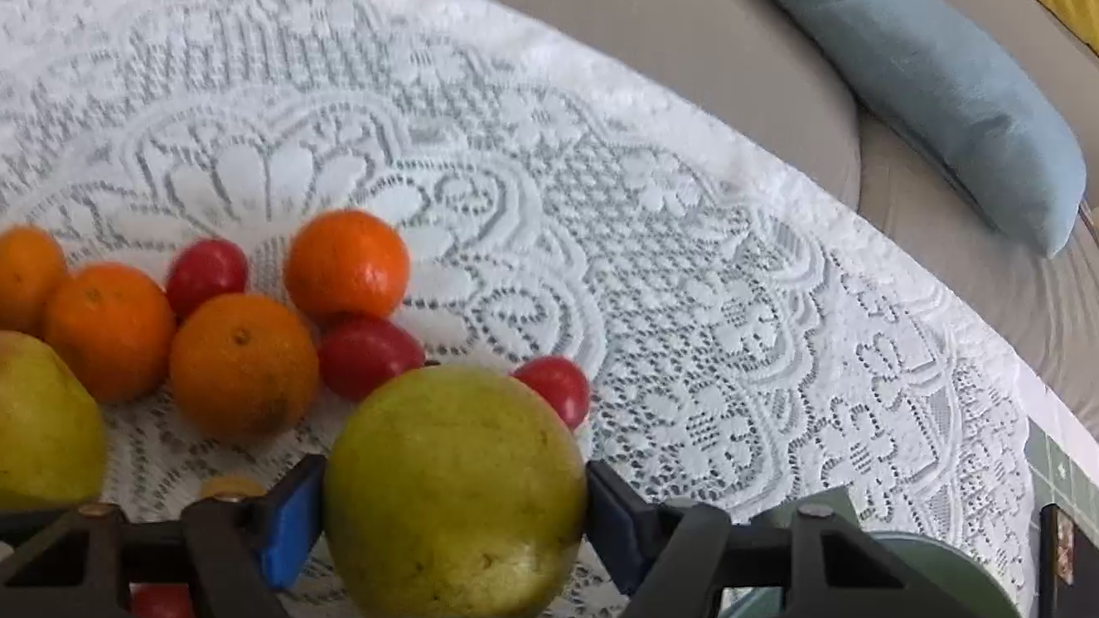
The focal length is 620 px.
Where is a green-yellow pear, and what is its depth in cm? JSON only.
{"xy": [454, 496], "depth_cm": 11.1}
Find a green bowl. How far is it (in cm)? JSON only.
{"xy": [964, 579], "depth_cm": 12.9}
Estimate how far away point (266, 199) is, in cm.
25.2
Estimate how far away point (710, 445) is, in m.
0.234
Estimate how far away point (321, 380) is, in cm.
21.1
